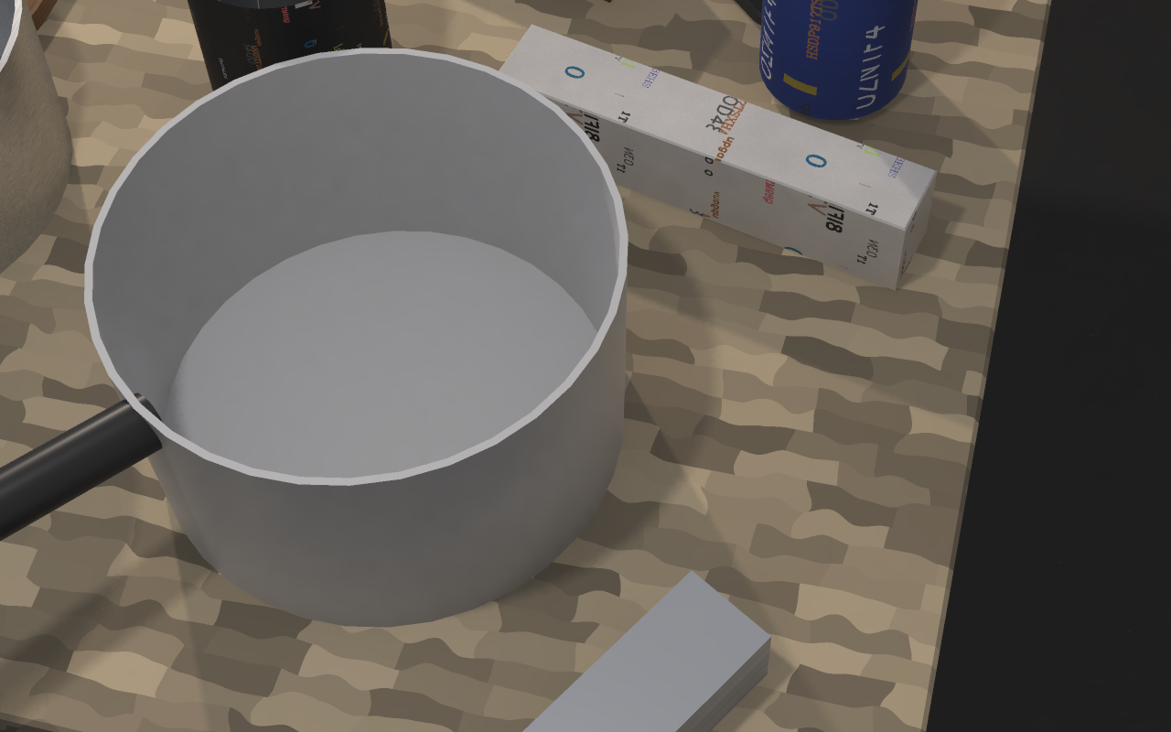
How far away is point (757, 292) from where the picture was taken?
2.785 feet

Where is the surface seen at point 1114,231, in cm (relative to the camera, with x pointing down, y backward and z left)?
(-13.1, -192.0, -51.6)

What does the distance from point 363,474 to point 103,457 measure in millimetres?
143

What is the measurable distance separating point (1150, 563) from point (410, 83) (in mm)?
1125

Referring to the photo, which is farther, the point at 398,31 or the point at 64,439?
the point at 398,31

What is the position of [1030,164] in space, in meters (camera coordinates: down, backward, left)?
(-0.202, -1.970, -0.445)

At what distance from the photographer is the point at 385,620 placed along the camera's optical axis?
761mm

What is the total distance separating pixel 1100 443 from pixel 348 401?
3.688 ft

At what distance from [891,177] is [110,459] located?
0.345 meters

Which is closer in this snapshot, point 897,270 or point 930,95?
point 897,270

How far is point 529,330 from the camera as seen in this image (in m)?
0.836

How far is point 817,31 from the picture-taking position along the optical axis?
848 millimetres

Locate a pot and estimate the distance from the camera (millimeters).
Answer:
(358,336), 837 millimeters

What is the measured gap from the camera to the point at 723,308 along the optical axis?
84.5 cm

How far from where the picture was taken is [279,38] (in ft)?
2.655

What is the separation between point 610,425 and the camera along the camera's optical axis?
0.761 m

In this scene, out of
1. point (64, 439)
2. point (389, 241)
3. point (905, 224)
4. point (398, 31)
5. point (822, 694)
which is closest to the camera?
point (64, 439)

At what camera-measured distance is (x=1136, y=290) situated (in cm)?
188.1
